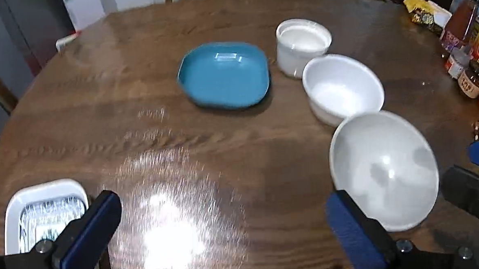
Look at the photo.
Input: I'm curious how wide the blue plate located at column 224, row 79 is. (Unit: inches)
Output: 6.0 in
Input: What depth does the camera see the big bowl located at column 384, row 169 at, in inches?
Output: 11.2 in
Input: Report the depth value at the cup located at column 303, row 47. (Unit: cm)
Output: 38.7 cm
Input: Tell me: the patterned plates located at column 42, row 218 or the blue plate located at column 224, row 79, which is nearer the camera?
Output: the patterned plates
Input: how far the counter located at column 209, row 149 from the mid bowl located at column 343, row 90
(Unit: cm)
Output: 23.6 cm
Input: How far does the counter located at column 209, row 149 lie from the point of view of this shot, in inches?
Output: 13.3 in
